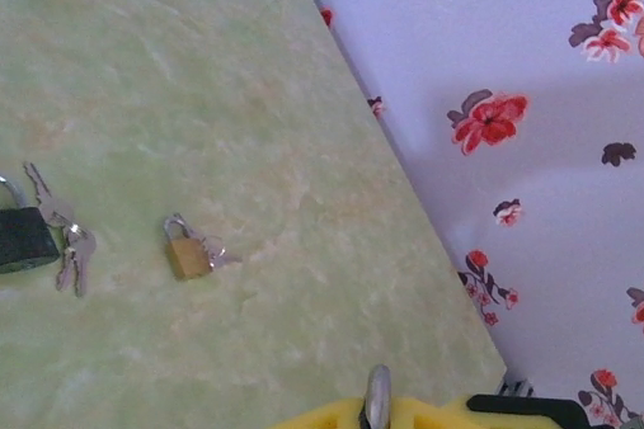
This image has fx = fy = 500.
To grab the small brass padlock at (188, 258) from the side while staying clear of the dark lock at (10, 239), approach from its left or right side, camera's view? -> Right.
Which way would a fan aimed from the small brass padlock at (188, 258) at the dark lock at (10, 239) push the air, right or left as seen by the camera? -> Left.
